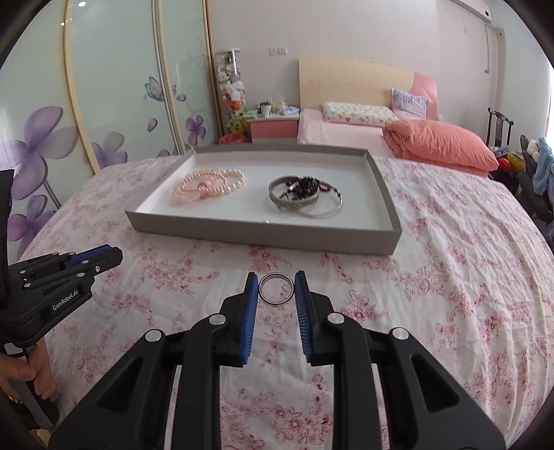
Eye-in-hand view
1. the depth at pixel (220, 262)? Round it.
21 centimetres
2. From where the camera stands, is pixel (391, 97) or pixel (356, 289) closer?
Pixel (356, 289)
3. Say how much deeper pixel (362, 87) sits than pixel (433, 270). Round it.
145 centimetres
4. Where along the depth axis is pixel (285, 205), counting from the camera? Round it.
25 centimetres
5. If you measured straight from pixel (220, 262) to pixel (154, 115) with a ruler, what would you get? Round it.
143 centimetres
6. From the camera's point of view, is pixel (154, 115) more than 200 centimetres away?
No
